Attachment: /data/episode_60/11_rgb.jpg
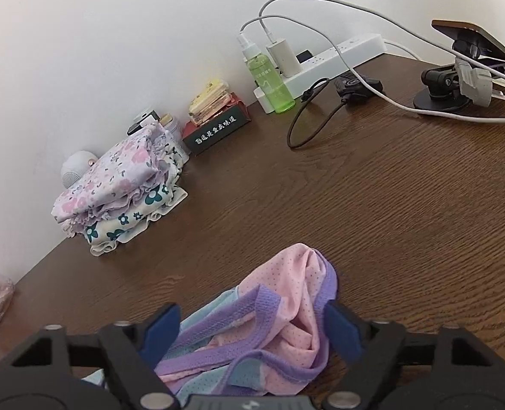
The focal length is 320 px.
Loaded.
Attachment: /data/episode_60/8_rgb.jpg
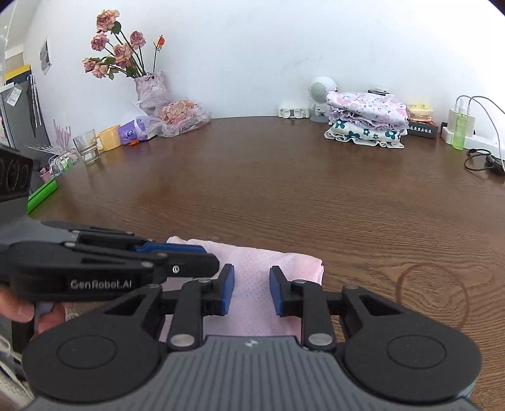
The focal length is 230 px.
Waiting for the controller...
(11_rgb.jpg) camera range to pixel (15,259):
68 centimetres
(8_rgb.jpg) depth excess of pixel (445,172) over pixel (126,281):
20 centimetres
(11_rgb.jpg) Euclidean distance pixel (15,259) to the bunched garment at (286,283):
84 centimetres
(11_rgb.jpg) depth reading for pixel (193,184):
41 centimetres
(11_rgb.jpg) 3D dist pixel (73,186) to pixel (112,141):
20 centimetres
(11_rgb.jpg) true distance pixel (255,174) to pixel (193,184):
11 centimetres
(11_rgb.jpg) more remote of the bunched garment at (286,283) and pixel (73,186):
pixel (73,186)
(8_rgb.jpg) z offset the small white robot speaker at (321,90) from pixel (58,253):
46 centimetres
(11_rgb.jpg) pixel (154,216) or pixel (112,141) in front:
pixel (154,216)
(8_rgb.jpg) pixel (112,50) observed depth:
71 centimetres
